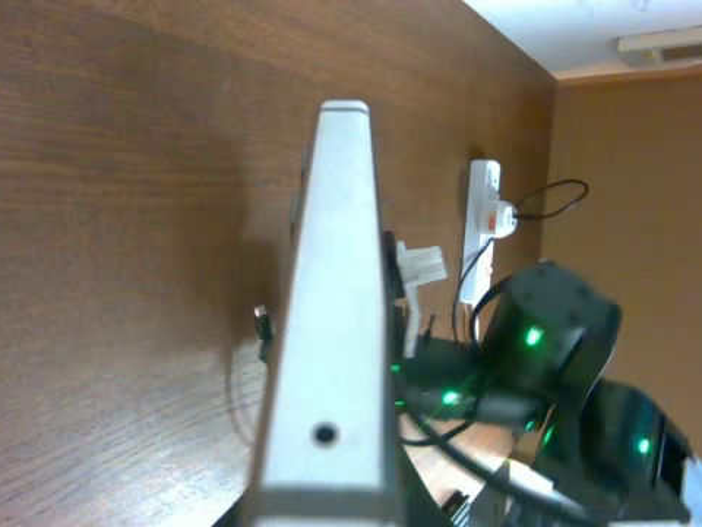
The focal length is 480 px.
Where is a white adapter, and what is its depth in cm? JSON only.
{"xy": [489, 212], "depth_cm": 65.3}
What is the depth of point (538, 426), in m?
0.325
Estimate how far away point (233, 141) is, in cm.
33.8
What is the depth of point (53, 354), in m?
0.259
